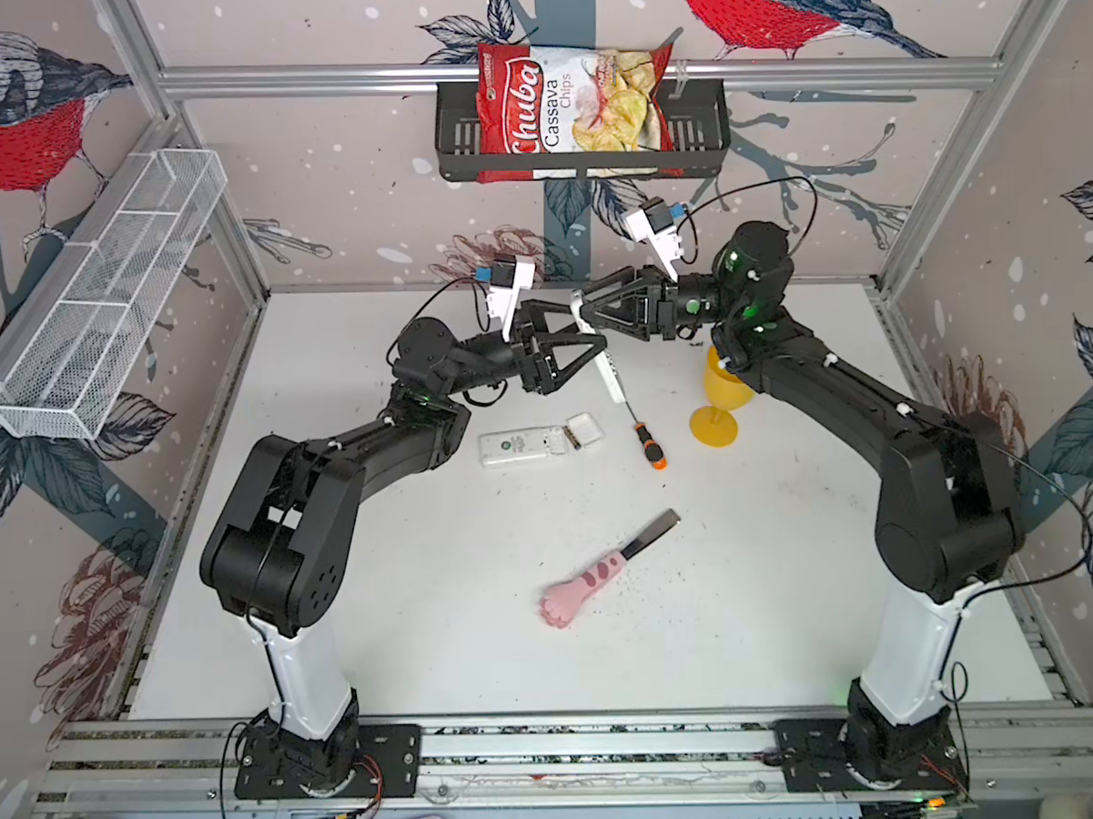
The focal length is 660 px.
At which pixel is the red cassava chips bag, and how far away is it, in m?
(545, 114), 0.888 m
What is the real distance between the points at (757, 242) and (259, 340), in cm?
87.1
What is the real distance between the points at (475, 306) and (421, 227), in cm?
45.7
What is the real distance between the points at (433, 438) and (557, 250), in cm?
62.6
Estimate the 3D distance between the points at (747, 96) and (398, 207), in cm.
59.9
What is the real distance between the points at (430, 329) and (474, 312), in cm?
11.2
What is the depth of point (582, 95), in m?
0.886
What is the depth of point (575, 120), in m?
0.888
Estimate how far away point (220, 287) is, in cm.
115.6
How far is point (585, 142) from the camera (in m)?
0.903
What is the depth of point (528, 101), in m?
0.885
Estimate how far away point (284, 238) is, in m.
1.203
